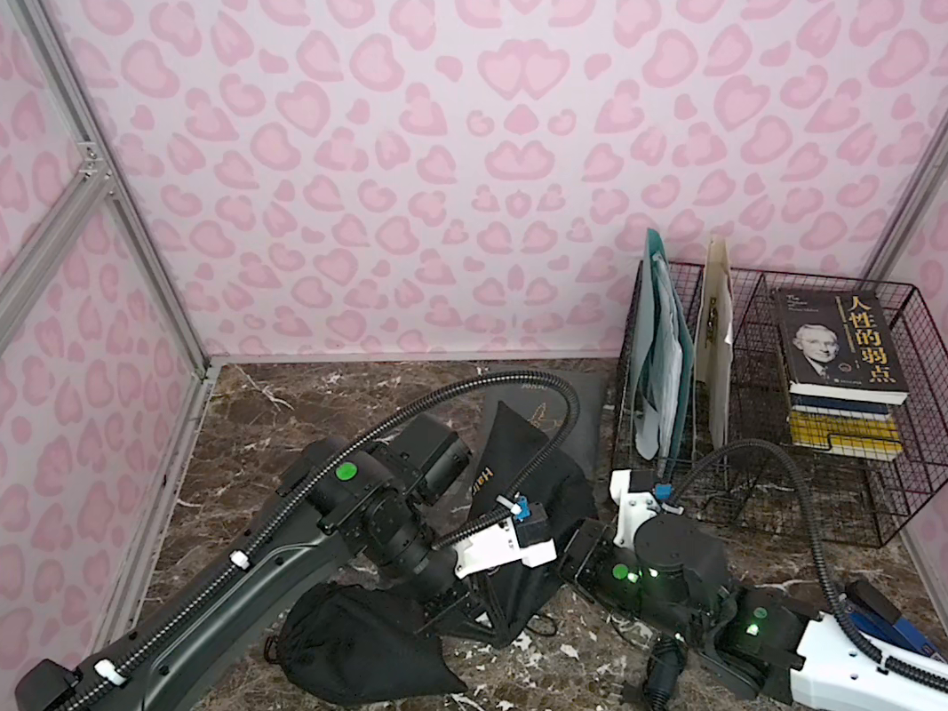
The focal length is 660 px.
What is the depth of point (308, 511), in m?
0.473
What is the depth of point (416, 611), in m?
0.596
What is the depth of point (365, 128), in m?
0.950
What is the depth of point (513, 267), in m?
1.133
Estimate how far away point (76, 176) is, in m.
0.919
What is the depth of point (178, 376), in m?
1.226
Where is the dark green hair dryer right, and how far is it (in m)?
(666, 656), 0.848 m
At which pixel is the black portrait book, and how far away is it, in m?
(838, 341), 0.941 m
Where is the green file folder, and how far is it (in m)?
(666, 405), 0.920 m
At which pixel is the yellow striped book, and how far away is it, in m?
(861, 427), 0.975 m
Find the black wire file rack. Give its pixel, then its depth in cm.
(789, 379), 89.3 cm
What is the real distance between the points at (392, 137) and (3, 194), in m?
0.492
